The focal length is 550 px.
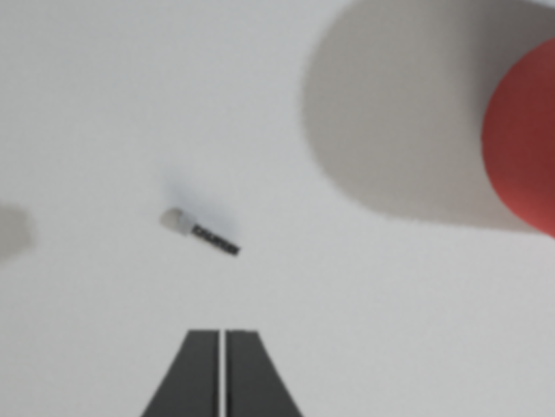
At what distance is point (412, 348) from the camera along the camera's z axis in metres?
0.23

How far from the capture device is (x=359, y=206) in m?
0.22

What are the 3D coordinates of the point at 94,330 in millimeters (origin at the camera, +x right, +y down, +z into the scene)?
(-79, 52, 235)

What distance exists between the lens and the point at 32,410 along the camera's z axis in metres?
0.24

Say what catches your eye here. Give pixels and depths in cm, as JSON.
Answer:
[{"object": "bolt", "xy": [189, 227], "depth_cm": 21.5}]

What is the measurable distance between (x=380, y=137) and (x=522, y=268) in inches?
2.93

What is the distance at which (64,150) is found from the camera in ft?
0.72

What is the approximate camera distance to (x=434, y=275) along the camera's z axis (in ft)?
0.74

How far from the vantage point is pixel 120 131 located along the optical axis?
21.7 centimetres

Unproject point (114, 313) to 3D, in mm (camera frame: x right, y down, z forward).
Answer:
(-69, 44, 233)

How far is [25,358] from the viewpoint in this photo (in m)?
0.24

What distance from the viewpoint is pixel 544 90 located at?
16.8 cm
